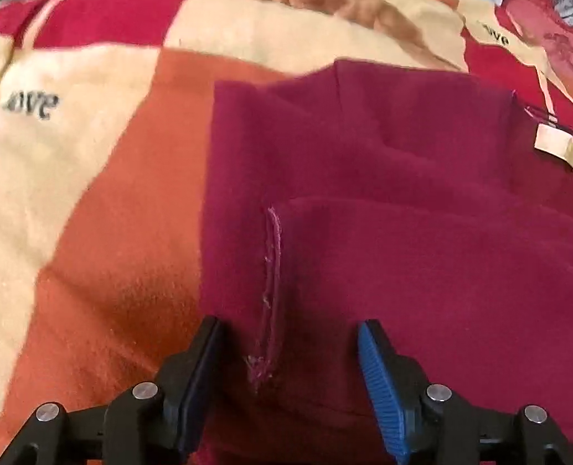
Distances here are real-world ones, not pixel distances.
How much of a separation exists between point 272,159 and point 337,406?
0.307ft

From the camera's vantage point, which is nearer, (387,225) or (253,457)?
(253,457)

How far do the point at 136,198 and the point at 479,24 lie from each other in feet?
1.510

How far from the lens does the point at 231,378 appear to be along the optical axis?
0.104 metres

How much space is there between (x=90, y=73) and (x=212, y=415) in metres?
0.193

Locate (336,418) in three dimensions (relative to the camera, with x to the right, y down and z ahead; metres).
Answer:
(0.016, 0.061, 0.100)

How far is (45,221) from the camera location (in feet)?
0.395

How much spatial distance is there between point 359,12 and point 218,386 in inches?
11.76

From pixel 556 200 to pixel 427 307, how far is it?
13.9cm

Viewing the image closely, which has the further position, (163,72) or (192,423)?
(163,72)

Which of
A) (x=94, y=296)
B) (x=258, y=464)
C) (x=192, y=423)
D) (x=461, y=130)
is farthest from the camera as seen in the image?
(x=461, y=130)

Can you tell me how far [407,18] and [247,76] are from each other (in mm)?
211

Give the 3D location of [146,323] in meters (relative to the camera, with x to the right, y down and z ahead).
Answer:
(-0.052, 0.034, 0.116)

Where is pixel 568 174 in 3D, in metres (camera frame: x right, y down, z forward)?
(0.193, -0.043, 0.172)

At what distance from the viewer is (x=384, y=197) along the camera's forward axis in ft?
0.437

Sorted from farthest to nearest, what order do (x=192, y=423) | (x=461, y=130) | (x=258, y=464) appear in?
1. (x=461, y=130)
2. (x=258, y=464)
3. (x=192, y=423)

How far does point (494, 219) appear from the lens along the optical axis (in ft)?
0.469

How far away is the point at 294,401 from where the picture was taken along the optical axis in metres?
0.101

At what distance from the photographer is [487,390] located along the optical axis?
4.31 inches

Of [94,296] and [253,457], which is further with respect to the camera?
[94,296]

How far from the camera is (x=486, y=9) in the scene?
0.359 meters

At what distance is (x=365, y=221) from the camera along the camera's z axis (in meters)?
0.127

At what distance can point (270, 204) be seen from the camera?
125 millimetres
